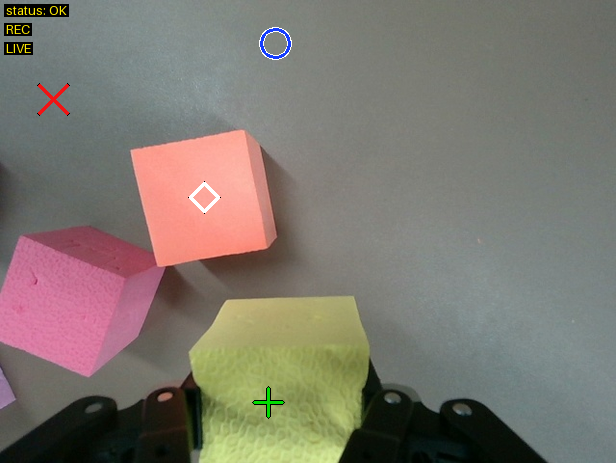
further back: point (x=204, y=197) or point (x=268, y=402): point (x=204, y=197)
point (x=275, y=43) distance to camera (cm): 24.1
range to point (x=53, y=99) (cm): 24.4
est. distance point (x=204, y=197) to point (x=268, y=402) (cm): 10.8
